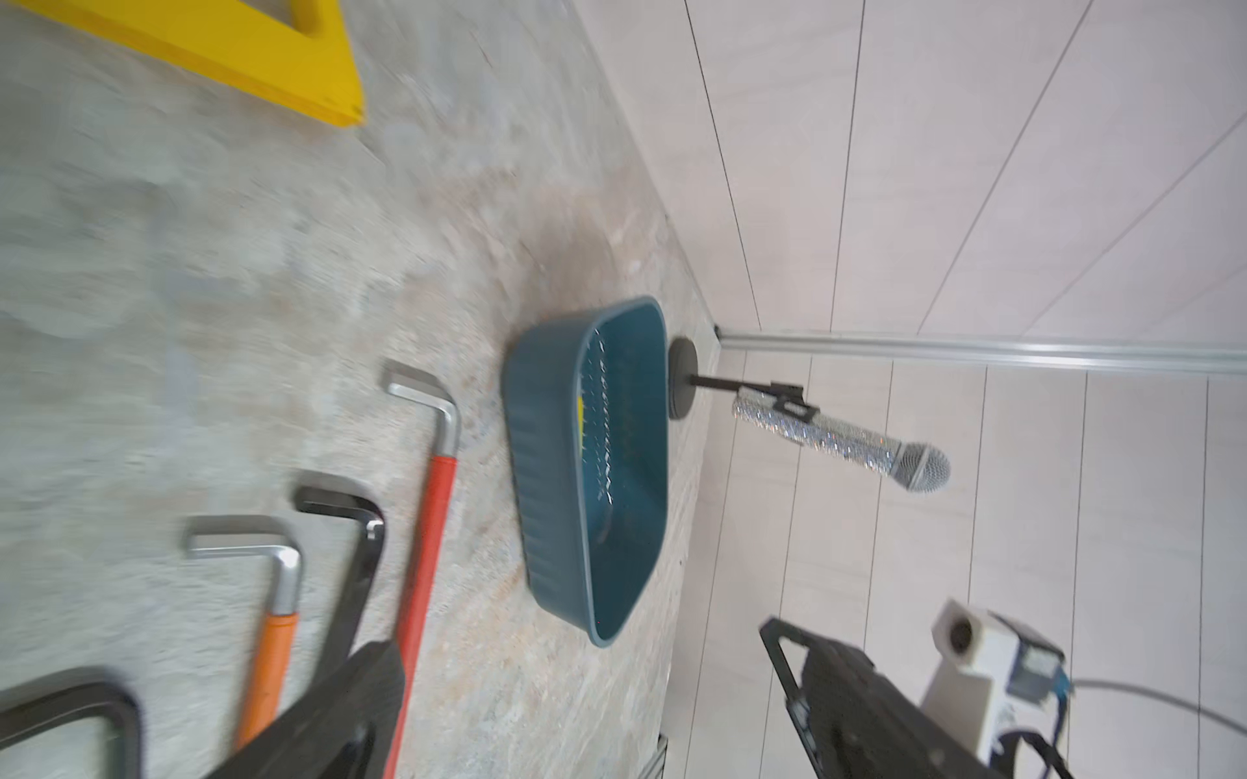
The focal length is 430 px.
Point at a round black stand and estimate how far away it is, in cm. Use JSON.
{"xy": [682, 355], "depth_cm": 59.2}
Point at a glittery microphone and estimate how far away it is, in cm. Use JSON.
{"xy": [916, 463], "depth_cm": 43.8}
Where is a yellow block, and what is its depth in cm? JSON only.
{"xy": [227, 41], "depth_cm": 13.5}
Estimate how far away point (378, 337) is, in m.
0.206
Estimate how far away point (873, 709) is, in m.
0.069
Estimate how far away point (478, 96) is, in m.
0.246
